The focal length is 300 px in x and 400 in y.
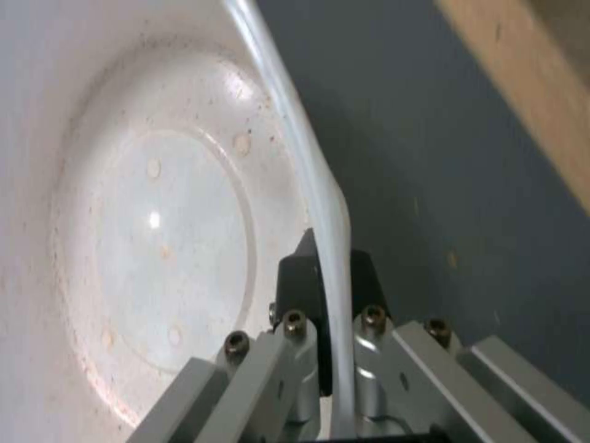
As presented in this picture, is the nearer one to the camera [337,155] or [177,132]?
[177,132]

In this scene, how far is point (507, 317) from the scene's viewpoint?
0.200 metres

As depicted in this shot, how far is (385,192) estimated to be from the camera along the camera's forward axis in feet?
0.716

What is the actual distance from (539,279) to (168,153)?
23.6cm

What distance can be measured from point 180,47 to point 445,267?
198 millimetres

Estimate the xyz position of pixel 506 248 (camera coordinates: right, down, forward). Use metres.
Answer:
(0.136, 0.012, 0.191)

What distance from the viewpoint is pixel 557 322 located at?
0.187 metres

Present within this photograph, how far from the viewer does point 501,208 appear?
187 mm

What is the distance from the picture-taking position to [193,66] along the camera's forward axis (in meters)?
0.160

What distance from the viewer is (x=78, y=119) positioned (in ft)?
0.572

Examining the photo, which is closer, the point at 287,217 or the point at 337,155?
the point at 287,217

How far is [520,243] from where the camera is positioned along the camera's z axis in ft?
0.614

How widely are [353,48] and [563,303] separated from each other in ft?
0.589

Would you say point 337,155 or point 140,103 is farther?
point 337,155

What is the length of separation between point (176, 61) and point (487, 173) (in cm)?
19.1

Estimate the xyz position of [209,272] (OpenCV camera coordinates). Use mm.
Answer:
(-52, 23, 183)

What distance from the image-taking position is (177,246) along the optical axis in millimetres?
186

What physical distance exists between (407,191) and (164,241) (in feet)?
0.539

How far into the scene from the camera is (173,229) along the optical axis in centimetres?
18.5

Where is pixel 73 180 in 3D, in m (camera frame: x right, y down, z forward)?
(-0.138, -0.020, 0.185)

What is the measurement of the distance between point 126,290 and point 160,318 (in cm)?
2.7
